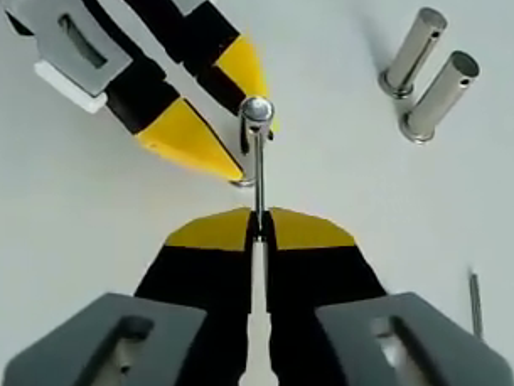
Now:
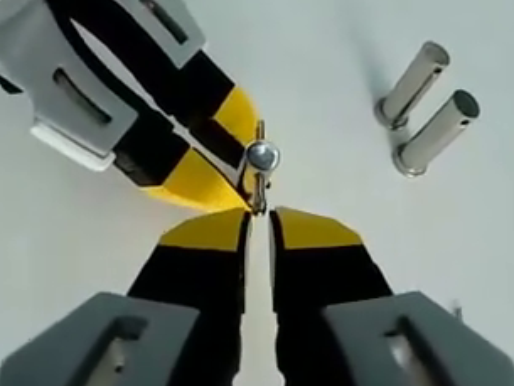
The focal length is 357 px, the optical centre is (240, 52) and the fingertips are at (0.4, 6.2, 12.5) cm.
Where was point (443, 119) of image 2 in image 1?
[445, 81]
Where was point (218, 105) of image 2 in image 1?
[221, 51]
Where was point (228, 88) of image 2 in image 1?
[232, 36]
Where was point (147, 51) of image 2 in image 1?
[155, 0]
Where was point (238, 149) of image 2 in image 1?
[238, 96]
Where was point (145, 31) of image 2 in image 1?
out of view
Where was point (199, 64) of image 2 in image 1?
[205, 13]
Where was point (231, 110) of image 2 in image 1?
[235, 59]
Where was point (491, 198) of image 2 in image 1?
[500, 161]
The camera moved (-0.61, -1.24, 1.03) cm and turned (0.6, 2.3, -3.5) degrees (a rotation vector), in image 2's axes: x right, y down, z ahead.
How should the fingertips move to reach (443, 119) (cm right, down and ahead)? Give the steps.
Match in image 1: (445, 81)
Lens distortion: too large to triangulate
Depth by eye ≈ 16.9 cm
Right of the camera ≈ 11.0 cm
Down from the camera ≈ 3.7 cm
Offset = (right, down, depth) - fingertips = (11.0, 3.7, 16.9) - (0.4, 6.2, 12.5) = (10.6, -2.5, 4.4) cm
Between the fingers? no
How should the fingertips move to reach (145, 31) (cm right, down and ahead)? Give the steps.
Match in image 1: out of view, so can't triangulate
Depth by eye ≈ 13.9 cm
Right of the camera = (x - centre x) * depth / focal length = (145 - 240) * 13.9 / 357 = -3.7 cm
Down from the camera = (y - centre y) * depth / focal length = (31 - 52) * 13.9 / 357 = -0.8 cm
Offset = (right, down, depth) - fingertips = (-3.7, -0.8, 13.9) - (0.4, 6.2, 12.5) = (-4.1, -7.0, 1.4) cm
Between the fingers? no
